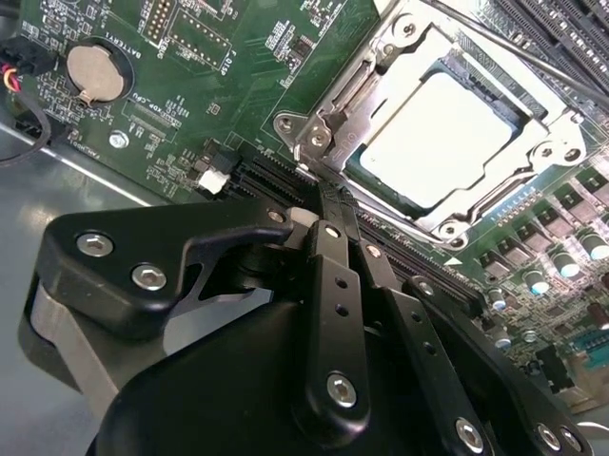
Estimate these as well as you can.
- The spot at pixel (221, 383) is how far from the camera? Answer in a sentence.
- The camera is separated from the spot at pixel (221, 383) by 6.2 cm.
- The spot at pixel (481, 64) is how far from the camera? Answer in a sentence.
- The camera is separated from the spot at pixel (481, 64) by 12.3 cm.
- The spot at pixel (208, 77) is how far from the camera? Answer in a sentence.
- The camera is separated from the spot at pixel (208, 77) by 13.6 cm.
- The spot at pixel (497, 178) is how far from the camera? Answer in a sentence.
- The camera is separated from the spot at pixel (497, 178) by 14.4 cm.
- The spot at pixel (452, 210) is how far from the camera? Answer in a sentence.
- The camera is separated from the spot at pixel (452, 210) by 15.4 cm.
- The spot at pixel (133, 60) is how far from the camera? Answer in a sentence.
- The camera is separated from the spot at pixel (133, 60) by 13.5 cm.
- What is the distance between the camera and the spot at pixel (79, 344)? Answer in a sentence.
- The spot at pixel (79, 344) is at a depth of 6.7 cm.
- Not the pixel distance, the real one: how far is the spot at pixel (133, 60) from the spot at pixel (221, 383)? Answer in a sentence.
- A straight line from the spot at pixel (133, 60) to the spot at pixel (221, 383) would be 12.2 cm long.
